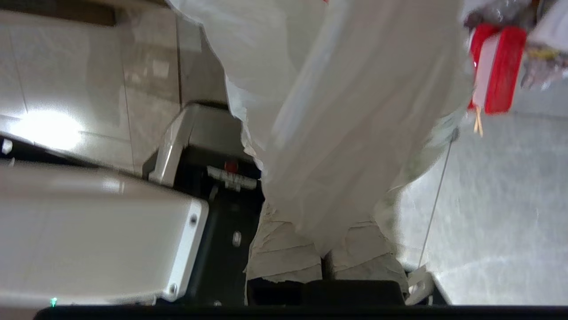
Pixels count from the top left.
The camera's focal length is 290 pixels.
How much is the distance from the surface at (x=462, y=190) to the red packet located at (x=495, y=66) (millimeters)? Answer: 310 millimeters.
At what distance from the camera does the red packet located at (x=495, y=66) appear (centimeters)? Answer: 55.2 centimeters.
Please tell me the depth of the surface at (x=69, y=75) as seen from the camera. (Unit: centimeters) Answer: 111.1 centimeters.
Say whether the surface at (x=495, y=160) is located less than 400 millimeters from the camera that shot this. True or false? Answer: False.
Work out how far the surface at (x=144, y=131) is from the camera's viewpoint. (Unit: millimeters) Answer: 1048 millimeters.
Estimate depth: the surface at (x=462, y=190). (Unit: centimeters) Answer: 72.0 centimeters.
